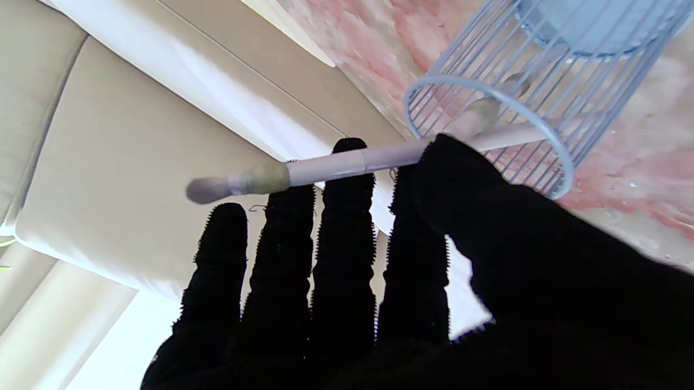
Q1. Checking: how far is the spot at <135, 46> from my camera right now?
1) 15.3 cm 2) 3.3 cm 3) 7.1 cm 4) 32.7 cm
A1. 4

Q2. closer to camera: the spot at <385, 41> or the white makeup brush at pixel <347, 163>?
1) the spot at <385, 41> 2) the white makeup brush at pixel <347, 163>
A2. 2

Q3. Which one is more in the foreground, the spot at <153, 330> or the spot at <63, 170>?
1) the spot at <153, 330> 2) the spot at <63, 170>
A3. 2

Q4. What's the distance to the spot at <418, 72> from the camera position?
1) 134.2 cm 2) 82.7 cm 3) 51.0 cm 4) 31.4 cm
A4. 4

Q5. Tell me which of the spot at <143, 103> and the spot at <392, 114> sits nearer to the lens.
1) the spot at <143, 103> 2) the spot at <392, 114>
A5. 1

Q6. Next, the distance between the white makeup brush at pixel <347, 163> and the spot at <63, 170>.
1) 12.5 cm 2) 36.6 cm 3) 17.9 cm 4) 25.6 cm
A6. 2

